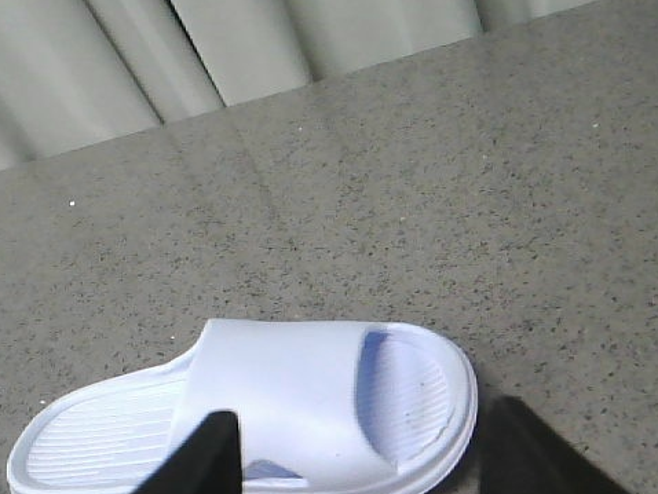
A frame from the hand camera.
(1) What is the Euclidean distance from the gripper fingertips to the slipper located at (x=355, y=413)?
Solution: About 0.16 metres.
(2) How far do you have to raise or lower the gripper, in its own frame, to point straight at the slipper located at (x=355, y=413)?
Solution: Down by 0.08 metres.
